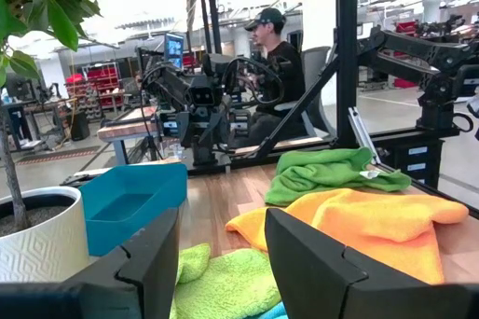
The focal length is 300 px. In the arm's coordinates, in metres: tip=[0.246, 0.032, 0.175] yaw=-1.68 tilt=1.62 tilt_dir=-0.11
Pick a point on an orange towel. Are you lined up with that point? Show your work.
Orange towel: at (380, 224)
Spot straight below the gripper: below the image
Error right in the image ≈ 0.209 m
Error up in the image ≈ 0.266 m
Image right, in the arm's axes = (cos(yaw), sin(yaw)) = (cos(-1.68), sin(-1.68)) = (-0.109, -0.994)
Image up, in the arm's axes = (-sin(yaw), cos(yaw)) = (0.994, -0.109)
Move = error right × image right + error up × image up = 0.209 × (-0.109, -0.994) + 0.266 × (0.994, -0.109) = (0.242, -0.237) m
New position = tip + move = (0.246, 0.032) + (0.242, -0.237) = (0.488, -0.205) m
Distance to move = √(0.242² + (-0.237)²) = 0.339 m
Lined up (within 0.02 m)? 0.339 ≥ 0.02, so no
